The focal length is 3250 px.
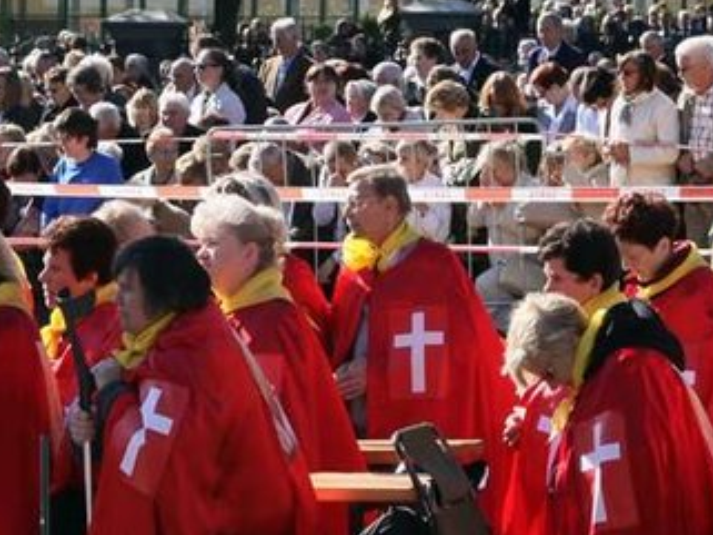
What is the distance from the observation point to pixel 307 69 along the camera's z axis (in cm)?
2461

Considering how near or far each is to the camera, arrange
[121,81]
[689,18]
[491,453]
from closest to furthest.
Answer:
[491,453]
[121,81]
[689,18]

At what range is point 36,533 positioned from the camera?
11058mm

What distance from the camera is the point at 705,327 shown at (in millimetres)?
12489

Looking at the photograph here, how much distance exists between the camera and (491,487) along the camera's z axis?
11968 millimetres

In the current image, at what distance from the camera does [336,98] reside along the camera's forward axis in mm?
21997

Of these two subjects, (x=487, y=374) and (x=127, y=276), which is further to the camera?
(x=487, y=374)

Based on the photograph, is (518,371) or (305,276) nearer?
(518,371)

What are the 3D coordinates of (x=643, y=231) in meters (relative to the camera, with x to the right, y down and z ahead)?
(1.04, -0.13, 11.87)

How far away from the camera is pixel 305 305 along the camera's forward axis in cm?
1311

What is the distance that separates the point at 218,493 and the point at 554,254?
1414 mm

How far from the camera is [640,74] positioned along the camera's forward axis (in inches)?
768

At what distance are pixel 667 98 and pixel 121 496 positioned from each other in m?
9.65

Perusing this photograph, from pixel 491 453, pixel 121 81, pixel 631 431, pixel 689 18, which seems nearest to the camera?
pixel 631 431

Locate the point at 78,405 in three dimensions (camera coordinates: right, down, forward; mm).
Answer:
(-912, 452, 10671)

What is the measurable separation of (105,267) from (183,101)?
10.3m

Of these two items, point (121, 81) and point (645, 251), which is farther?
point (121, 81)

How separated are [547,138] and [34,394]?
9958mm

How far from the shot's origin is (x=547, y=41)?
28.1 m

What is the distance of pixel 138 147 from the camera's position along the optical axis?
2213 centimetres

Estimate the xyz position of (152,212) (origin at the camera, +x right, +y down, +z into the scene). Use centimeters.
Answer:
(-82, -22, 1298)

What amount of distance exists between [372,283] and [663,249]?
1.28 meters

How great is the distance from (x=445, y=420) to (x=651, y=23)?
28.7 metres
